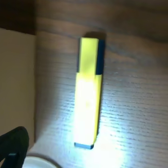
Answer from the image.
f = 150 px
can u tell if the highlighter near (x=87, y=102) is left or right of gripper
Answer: Left
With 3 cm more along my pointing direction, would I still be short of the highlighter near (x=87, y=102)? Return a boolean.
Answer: True
